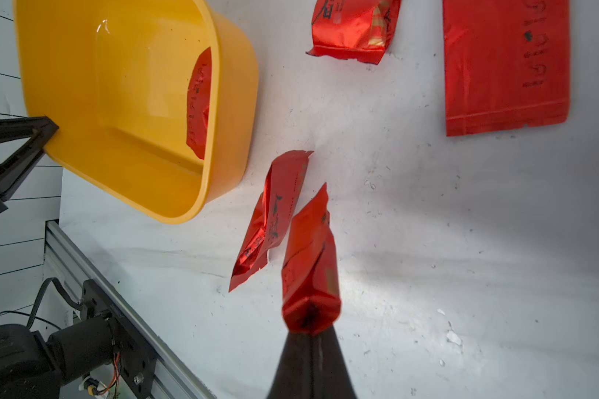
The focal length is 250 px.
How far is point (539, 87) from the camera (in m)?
0.128
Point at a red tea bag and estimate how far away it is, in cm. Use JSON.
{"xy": [273, 213], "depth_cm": 16.6}
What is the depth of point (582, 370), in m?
0.127
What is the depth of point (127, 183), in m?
0.228
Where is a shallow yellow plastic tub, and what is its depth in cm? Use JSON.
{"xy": [116, 26], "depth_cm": 26.4}
